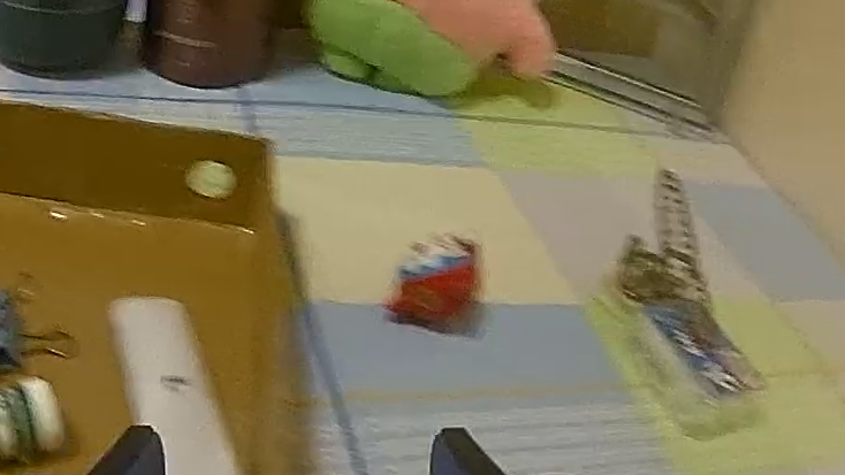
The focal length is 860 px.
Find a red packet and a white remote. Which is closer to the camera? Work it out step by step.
Red packet: pixel (435, 285), depth ≈ 46.0 cm
White remote: pixel (176, 392), depth ≈ 38.8 cm
Comparison: 38.8 < 46.0
Answer: white remote
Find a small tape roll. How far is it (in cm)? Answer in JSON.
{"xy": [6, 423], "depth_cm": 34.0}
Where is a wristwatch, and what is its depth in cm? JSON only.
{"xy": [665, 243], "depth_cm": 47.8}
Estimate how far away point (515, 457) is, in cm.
41.5
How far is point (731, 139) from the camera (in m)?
0.747
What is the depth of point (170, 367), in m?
0.398
